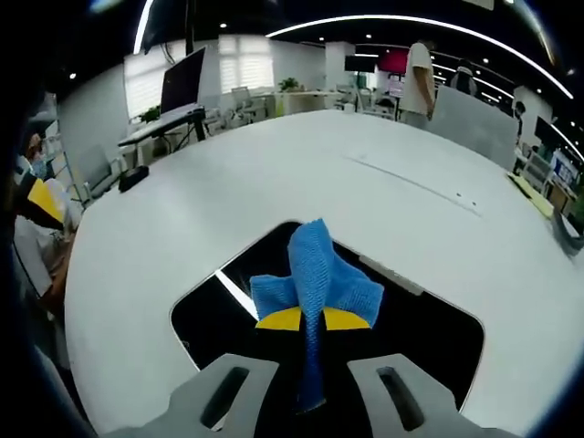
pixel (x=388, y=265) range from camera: 16.1 cm
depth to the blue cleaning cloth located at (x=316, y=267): 12.0 cm
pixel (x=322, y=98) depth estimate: 342.9 cm
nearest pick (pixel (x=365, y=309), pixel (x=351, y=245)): pixel (x=365, y=309)
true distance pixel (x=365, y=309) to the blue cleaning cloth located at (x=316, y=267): 4.3 cm
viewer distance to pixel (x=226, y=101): 341.3 cm
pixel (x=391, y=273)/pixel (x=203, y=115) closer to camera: pixel (x=391, y=273)
